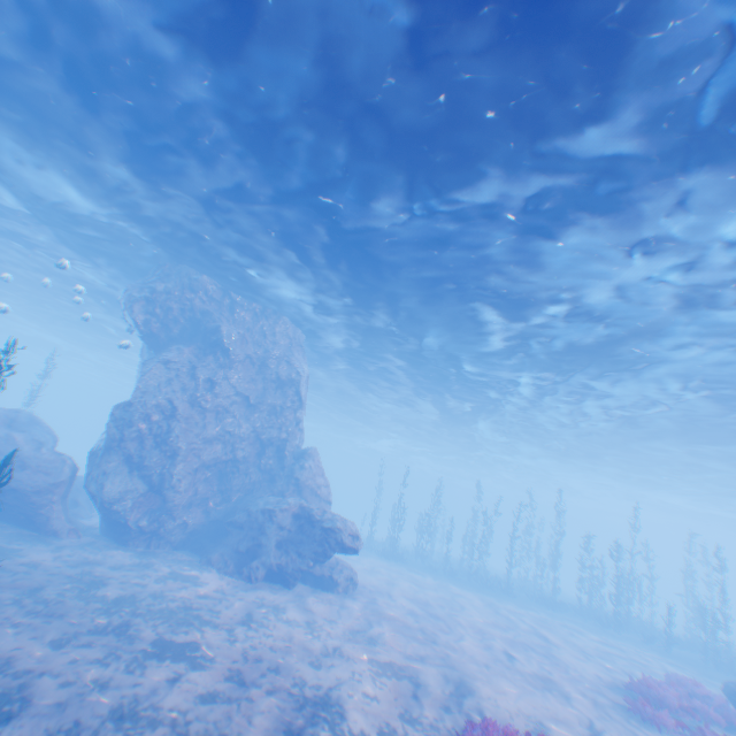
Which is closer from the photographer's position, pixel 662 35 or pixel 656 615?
pixel 662 35

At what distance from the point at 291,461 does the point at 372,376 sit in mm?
10486

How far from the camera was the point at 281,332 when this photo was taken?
70.5 ft

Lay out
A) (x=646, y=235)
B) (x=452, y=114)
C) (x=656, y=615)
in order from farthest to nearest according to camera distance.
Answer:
1. (x=656, y=615)
2. (x=646, y=235)
3. (x=452, y=114)

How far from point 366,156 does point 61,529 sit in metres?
16.7

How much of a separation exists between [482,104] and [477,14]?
5.46 ft

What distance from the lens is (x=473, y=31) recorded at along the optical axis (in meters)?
7.17

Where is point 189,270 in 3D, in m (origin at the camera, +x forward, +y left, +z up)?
(18.92, 9.19, 5.00)

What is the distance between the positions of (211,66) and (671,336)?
58.8 feet

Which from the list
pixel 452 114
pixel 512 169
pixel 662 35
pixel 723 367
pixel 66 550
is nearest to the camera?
pixel 662 35

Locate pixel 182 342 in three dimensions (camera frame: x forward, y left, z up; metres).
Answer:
(19.05, 9.61, 1.34)

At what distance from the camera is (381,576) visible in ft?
70.8

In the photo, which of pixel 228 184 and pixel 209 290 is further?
pixel 209 290

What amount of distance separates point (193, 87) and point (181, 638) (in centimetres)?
1366

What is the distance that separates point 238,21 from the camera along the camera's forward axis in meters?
7.99

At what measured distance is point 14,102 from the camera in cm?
1166

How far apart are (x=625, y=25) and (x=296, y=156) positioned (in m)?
8.03

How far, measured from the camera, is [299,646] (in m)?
9.55

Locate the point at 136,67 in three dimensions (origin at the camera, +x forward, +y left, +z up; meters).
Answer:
(9.55, 6.01, 7.80)

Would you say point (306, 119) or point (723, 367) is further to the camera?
point (723, 367)

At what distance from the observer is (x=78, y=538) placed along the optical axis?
45.2 ft

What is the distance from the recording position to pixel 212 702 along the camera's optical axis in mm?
6516

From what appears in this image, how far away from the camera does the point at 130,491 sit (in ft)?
48.2
